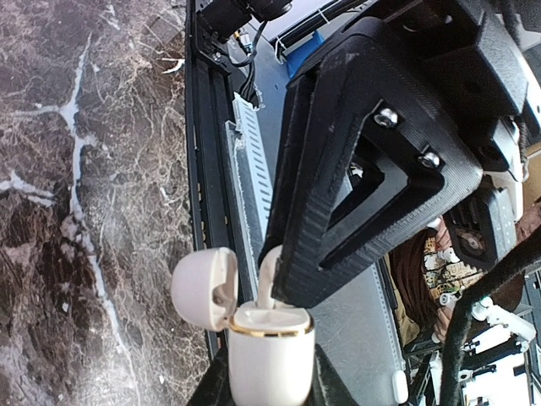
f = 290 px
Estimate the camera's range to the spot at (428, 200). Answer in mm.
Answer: Roughly 83 millimetres
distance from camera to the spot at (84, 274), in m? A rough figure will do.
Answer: Roughly 0.14 metres
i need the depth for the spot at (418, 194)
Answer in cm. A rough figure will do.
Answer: Roughly 9 centimetres
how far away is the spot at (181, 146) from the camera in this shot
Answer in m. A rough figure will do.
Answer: Roughly 0.25 metres
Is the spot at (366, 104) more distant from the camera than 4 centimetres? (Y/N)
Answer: Y
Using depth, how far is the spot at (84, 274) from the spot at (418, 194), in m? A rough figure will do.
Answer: Roughly 0.16 metres
